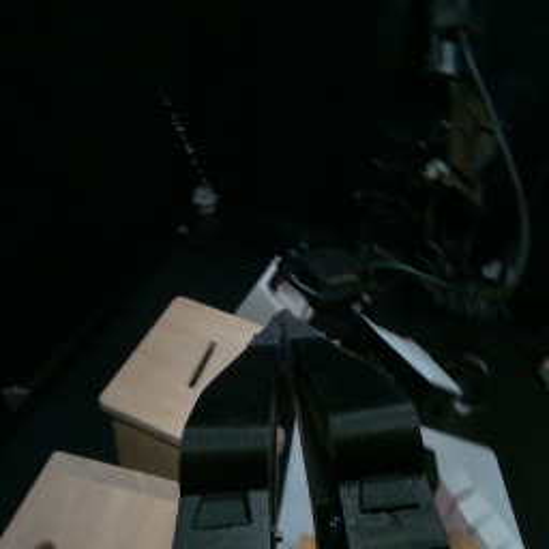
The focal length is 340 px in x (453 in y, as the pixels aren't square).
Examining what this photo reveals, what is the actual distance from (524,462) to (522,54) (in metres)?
0.477

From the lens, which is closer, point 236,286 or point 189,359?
point 189,359

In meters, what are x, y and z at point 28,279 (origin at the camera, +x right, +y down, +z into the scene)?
(-0.298, 0.003, 0.402)

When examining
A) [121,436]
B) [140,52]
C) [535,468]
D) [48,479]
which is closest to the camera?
[48,479]

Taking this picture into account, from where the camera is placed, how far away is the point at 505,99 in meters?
0.578

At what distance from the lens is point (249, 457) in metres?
0.070

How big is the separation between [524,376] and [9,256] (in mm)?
711

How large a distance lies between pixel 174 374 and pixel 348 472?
0.280m

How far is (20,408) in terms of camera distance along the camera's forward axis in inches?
15.02

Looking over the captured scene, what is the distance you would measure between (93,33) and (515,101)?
66.9cm

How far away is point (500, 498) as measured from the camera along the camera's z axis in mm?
376

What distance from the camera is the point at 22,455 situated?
0.357 meters

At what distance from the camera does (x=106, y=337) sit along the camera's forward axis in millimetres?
485

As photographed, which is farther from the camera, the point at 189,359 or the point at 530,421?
the point at 530,421

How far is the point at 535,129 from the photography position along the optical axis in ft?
1.914

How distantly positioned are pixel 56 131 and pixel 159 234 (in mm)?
258

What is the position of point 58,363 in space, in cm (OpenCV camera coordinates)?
(-28.0, 8.4, 43.1)

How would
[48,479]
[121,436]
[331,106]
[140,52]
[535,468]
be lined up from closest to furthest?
[48,479]
[121,436]
[535,468]
[140,52]
[331,106]

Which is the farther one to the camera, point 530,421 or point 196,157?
point 196,157

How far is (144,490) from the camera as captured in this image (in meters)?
0.231

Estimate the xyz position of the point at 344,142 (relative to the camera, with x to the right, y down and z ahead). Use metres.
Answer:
(0.140, -0.206, 0.686)

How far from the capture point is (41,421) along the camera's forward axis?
1.264ft

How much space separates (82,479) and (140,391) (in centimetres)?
8.0
